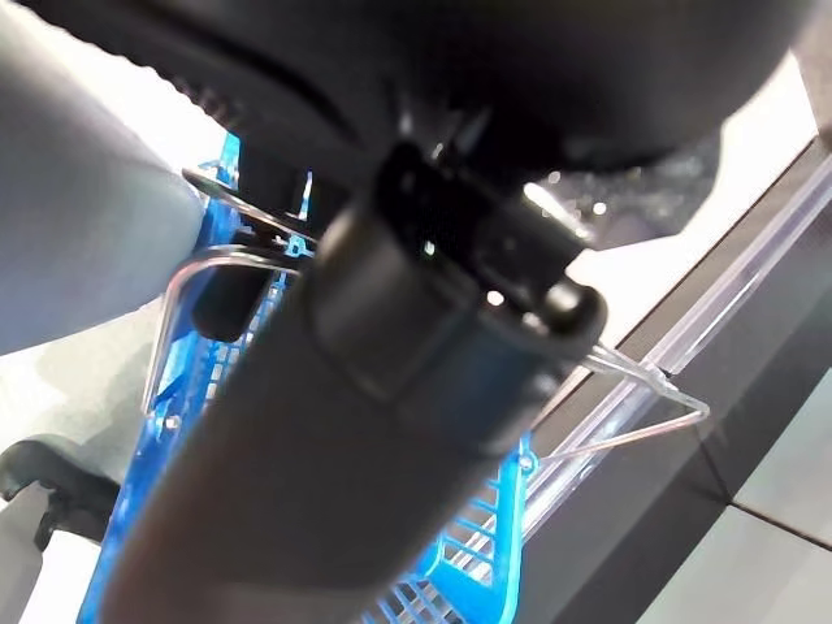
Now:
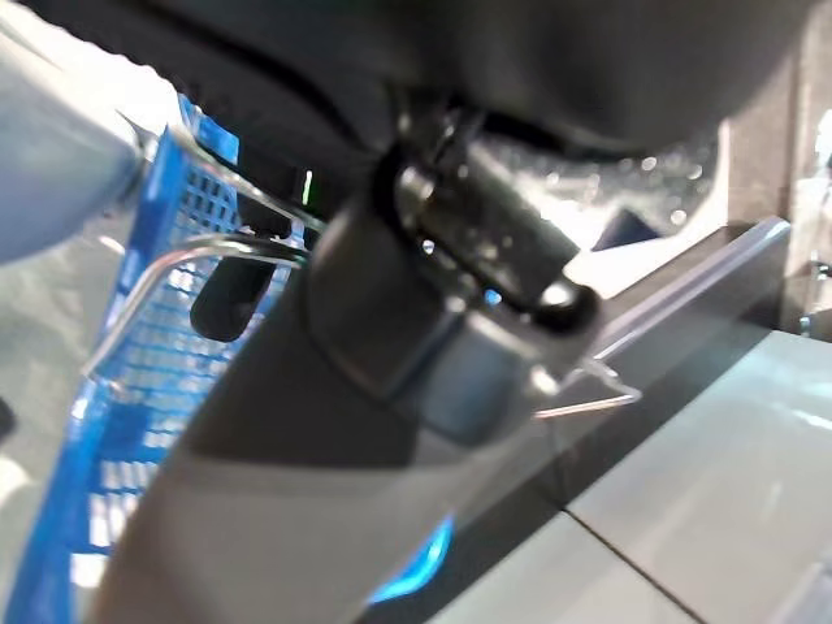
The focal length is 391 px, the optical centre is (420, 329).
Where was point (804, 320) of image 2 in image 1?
out of view
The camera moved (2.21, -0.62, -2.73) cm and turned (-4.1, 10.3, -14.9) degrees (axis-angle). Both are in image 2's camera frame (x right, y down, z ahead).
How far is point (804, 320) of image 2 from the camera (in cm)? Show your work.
Match in image 1: out of view, so can't triangulate
Depth ≈ 108.4 cm
